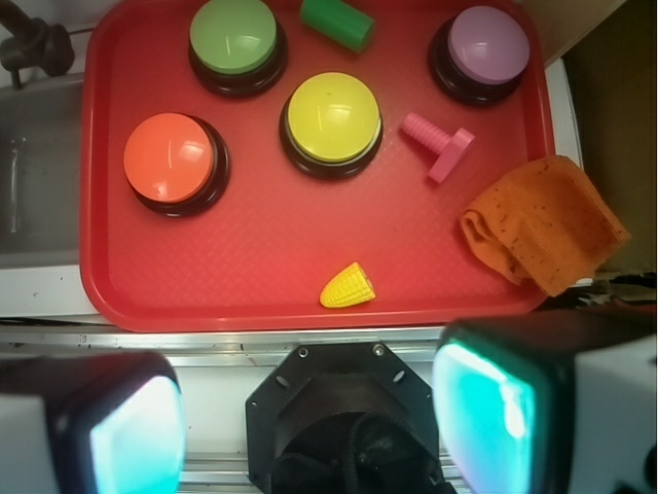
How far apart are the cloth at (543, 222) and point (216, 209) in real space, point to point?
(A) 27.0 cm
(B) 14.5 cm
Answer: (A) 27.0 cm
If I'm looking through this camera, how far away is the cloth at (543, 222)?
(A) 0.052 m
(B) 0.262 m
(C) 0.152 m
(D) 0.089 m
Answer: (B) 0.262 m
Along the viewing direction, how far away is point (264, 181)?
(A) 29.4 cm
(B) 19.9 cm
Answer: (A) 29.4 cm
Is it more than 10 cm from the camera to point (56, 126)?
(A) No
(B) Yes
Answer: (B) Yes
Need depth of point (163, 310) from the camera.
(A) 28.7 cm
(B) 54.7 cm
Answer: (A) 28.7 cm
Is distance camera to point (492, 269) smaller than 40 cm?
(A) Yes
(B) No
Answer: (A) Yes
